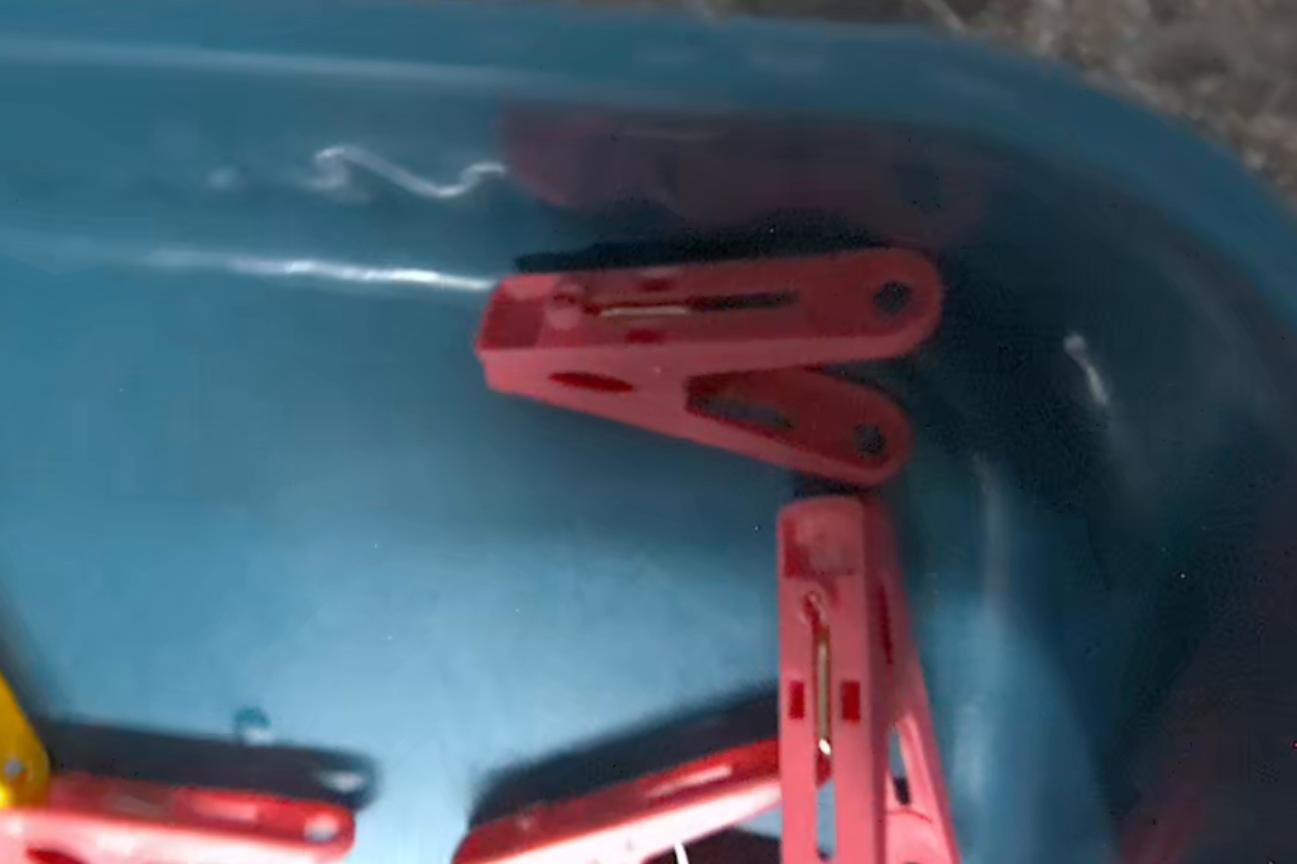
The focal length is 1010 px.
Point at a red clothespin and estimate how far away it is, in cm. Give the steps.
Pixel: (678, 350)
Edges: (503, 281), (858, 362)
Size in pixels = √((858 − 503)² + (362 − 281)²) = 364 px
True size ≈ 4.7 cm
Depth = focal length × true size ÷ size in pixels = 1010 × 4.7 ÷ 364 = 13.0 cm
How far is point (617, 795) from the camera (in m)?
0.143
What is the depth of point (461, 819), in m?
0.152
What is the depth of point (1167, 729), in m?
0.114
